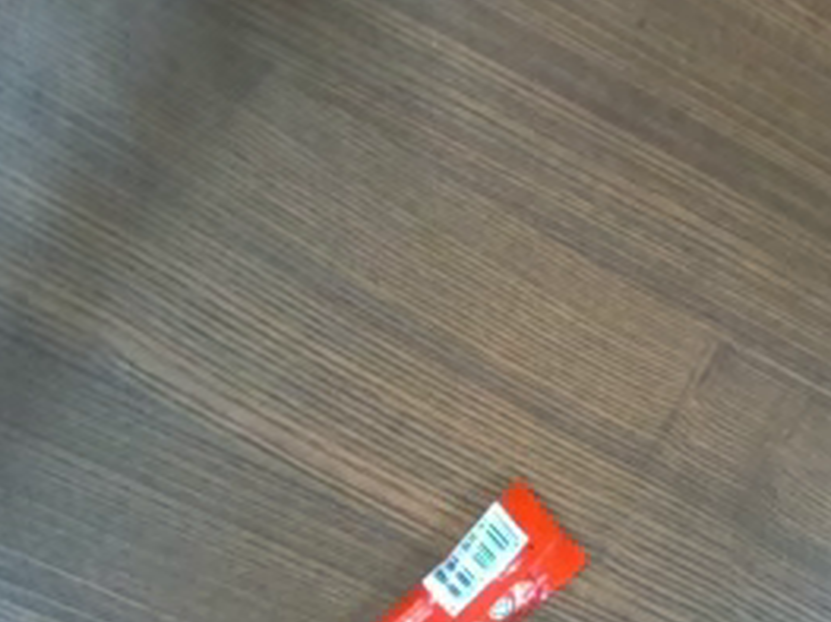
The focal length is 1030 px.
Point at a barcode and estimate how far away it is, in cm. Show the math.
Location: (494, 538)
Edge pixels: (437, 598), (513, 522)
Apparent size = √((513 - 437)² + (598 - 522)²) = 107 px
Real size ≈ 3.2 cm
Depth = focal length · real size / apparent size = 1030 · 3.2 / 107 = 30.8 cm
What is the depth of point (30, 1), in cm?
28.8
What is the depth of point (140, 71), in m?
0.29
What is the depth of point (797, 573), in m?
0.34
